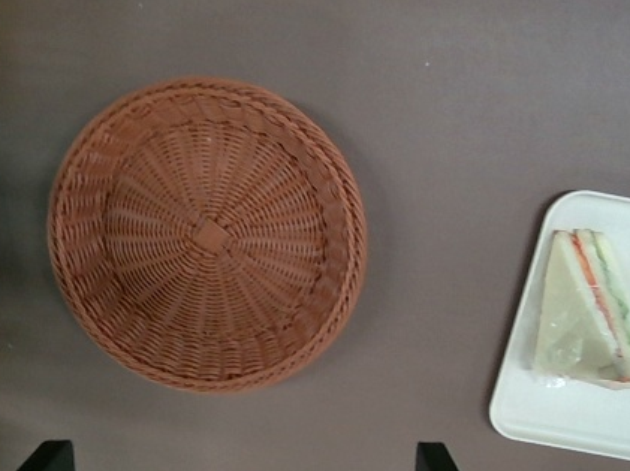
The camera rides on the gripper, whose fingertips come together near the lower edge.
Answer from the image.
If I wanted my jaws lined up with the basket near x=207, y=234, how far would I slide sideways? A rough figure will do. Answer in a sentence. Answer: The arm's lateral step to align the jaws with the basket near x=207, y=234 is 7 cm left.
